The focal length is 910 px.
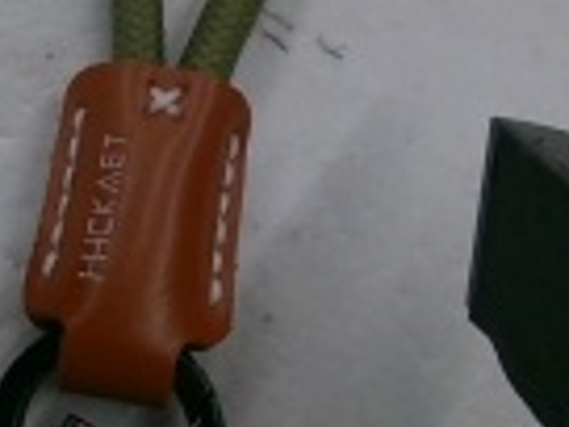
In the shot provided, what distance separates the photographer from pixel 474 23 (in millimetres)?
140

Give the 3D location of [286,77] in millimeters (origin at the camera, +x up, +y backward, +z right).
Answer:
(19, -129, 0)

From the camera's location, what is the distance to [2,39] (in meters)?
0.118

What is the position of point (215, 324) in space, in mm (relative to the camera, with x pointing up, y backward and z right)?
(-13, -106, -8)

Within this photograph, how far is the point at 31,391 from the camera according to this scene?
0.105m

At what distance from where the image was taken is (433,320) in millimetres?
127

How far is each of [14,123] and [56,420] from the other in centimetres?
3.8

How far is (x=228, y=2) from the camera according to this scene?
0.402ft

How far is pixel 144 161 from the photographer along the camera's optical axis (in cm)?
10.7

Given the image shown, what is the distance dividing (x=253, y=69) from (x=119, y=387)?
49 mm

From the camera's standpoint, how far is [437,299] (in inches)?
5.04

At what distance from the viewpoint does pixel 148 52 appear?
11.7 centimetres

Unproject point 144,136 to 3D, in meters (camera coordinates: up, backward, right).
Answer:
(0.009, -0.108, -0.017)

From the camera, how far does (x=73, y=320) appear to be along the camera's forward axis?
101mm
